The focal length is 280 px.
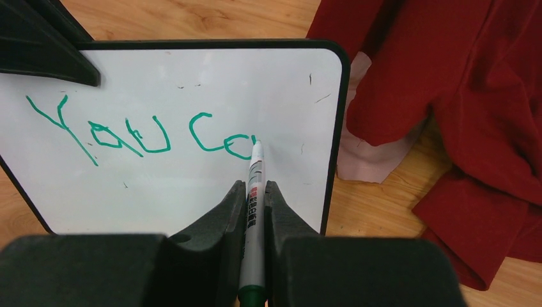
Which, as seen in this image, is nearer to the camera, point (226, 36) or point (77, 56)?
point (77, 56)

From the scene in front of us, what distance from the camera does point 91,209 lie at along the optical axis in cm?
27.5

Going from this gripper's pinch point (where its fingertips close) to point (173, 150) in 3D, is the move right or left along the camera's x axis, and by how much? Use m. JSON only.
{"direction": "left", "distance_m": 0.073}

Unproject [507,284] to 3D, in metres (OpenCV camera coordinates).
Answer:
(0.262, 0.146, 0.297)

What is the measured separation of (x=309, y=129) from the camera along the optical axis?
215mm

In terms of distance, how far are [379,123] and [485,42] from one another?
0.102 metres

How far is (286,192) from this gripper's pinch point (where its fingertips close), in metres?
0.109

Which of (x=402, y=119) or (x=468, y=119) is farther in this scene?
(x=468, y=119)

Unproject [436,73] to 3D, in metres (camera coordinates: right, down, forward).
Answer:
(0.116, -0.054, 0.187)

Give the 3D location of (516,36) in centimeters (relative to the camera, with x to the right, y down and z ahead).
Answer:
(19.2, -8.9, 21.0)

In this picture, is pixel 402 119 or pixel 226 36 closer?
pixel 402 119

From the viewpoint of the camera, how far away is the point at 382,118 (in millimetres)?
223

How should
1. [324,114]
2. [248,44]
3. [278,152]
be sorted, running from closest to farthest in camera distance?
[248,44], [324,114], [278,152]

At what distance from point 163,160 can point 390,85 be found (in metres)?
0.193

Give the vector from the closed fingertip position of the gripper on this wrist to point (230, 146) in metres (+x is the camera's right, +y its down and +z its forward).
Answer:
(-0.025, -0.024, 0.076)

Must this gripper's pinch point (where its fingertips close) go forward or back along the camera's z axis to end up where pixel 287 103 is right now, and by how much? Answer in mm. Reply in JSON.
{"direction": "forward", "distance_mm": 53}

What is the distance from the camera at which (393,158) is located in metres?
0.342

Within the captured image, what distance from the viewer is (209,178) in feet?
0.807

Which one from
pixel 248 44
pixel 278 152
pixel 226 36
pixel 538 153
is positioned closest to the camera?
pixel 248 44

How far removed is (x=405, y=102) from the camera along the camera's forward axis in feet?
0.681

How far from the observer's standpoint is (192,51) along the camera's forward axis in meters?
0.183

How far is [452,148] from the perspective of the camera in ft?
0.829

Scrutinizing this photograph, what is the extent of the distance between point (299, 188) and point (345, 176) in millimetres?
107

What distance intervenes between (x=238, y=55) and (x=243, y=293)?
150mm

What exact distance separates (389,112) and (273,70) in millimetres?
100

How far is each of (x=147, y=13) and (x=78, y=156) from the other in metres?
0.344

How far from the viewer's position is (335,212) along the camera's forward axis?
0.332 meters
